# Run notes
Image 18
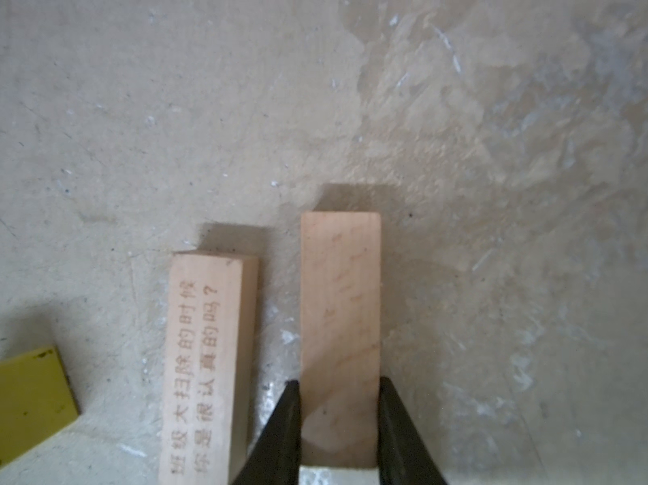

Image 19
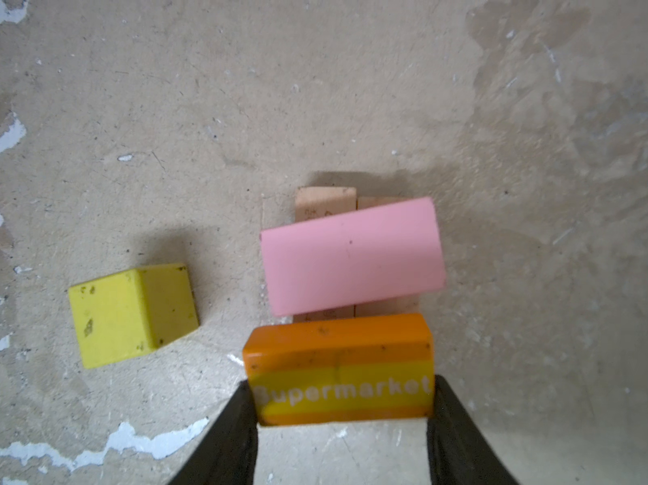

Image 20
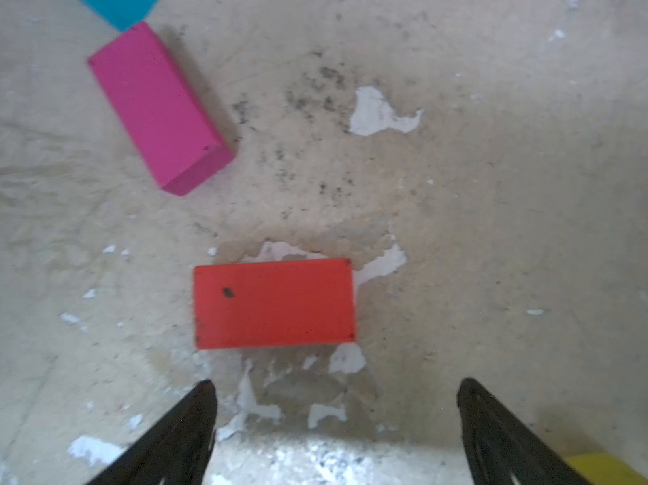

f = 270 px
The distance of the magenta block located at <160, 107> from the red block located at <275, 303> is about 8.4 centimeters.
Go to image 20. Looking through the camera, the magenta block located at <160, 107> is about 10.9 centimeters away.
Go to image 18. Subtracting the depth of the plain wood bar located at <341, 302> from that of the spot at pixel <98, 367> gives 2.7 centimeters.
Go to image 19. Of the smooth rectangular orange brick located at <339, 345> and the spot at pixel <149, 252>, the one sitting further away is the spot at pixel <149, 252>.
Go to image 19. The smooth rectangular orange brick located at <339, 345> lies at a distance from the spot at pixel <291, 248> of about 3.3 centimeters.
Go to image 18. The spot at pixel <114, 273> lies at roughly 10.9 centimeters from the camera.
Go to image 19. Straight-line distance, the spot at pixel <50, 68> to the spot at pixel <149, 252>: 10.0 centimeters.
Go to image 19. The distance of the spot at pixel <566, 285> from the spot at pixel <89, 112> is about 23.0 centimeters.
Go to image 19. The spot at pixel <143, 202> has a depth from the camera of 13.4 centimeters.
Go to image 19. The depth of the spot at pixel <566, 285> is 11.0 centimeters.
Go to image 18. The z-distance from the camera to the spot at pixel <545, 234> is 8.9 centimeters.
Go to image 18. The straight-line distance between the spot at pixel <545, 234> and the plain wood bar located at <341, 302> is 7.2 centimeters.
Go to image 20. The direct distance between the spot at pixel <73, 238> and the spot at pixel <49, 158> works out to 3.7 centimeters.
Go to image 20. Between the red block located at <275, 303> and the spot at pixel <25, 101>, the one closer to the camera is the red block located at <275, 303>.
